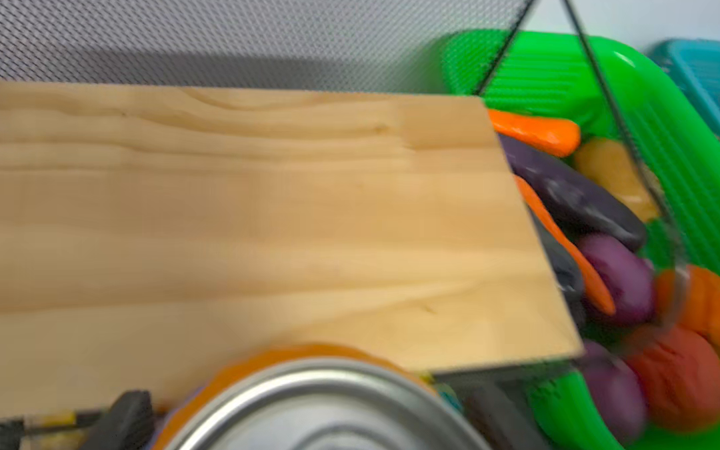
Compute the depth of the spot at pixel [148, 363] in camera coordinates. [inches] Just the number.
6.9
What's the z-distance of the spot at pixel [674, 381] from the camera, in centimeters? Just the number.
38.3
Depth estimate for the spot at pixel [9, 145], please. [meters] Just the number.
0.189
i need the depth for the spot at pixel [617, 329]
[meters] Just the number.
0.427
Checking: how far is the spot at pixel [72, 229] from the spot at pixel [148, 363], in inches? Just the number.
2.6
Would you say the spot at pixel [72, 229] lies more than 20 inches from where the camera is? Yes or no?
no
